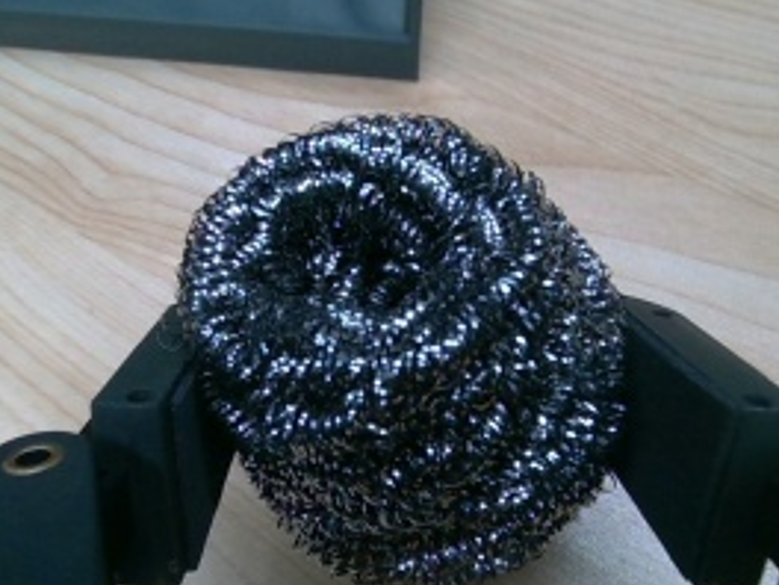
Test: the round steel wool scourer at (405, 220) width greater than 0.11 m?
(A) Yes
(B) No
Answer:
B
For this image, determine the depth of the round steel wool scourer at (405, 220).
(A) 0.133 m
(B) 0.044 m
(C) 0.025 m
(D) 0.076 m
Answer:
D
